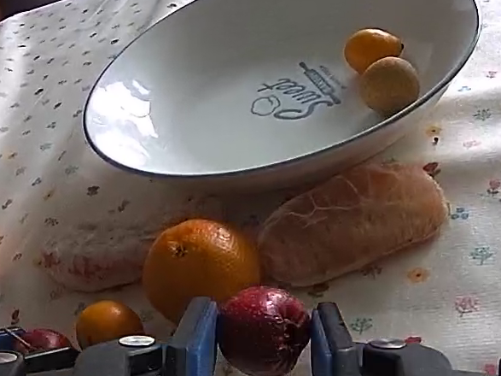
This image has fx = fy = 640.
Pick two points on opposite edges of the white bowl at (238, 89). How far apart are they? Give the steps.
True size: about 19.6 cm
Opposite edges: (88, 140), (478, 15)
Size in pixels = sqrt((478 - 88)^2 + (140 - 15)^2) = 410 px
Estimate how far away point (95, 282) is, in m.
0.260
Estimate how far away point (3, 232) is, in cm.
32.8
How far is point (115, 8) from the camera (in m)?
0.566
